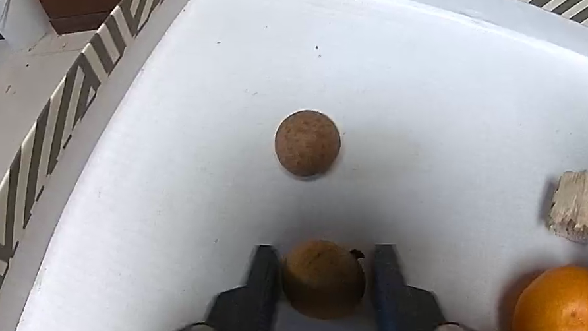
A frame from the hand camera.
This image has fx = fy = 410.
Any idea how wide the small brown ball at <323, 280> is? 0.9 inches
